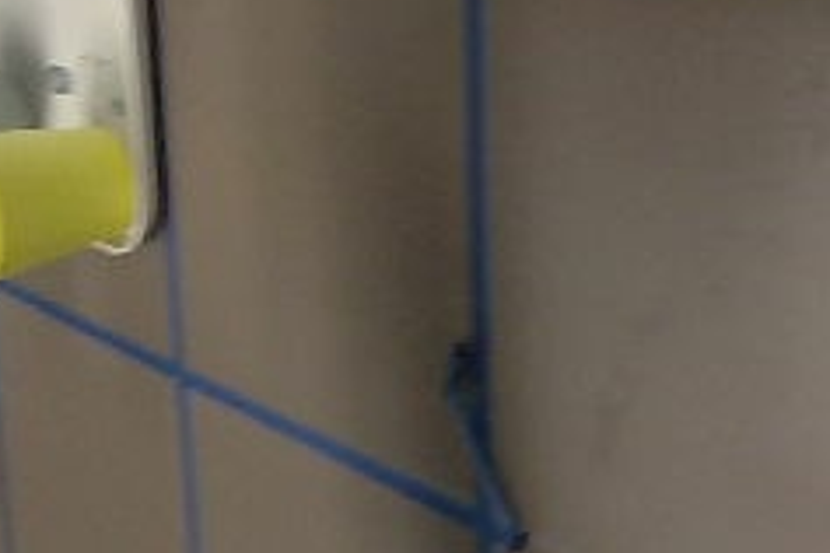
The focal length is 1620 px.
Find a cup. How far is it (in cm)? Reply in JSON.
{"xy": [22, 201], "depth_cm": 78.4}
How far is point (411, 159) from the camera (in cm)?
65.9
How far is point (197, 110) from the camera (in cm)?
78.3
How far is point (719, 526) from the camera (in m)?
0.563
